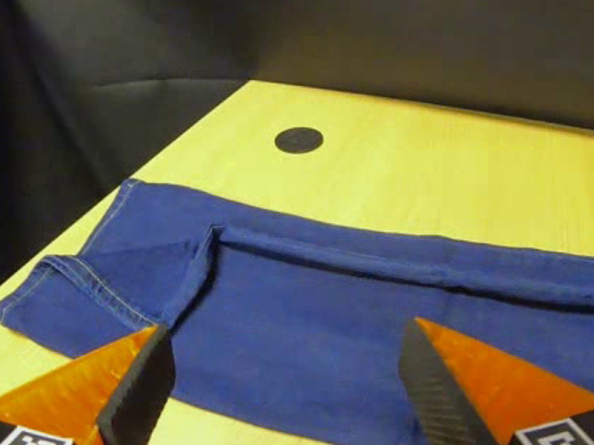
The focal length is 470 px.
Operator: I'm trying to tell which is farther from the camera, the surface at (66, 140) or the surface at (474, 248).
Robot: surface at (66, 140)
Operator: I'm trying to tell which is farther from the camera, the surface at (548, 179) or the surface at (390, 113).
Robot: surface at (390, 113)
Operator: I'm trying to tell which is farther from the camera, the surface at (337, 185) or the surface at (171, 0).
Robot: surface at (171, 0)
Operator: Estimate the camera's range to the surface at (9, 299). (in millimetres) Leave out the unit.
Robot: 325
Operator: Can you measure the surface at (337, 185) to the surface at (474, 248) in millimetres? Leave out the unit.
Robot: 157
Operator: Not the pixel distance, the real one: how far is the surface at (171, 0) from the surface at (548, 179) in millimetres? Leave out the unit.
Robot: 530
Operator: Distance between the surface at (9, 299) and the surface at (66, 140) please
(in millimetres) Leave out the unit.
Robot: 501
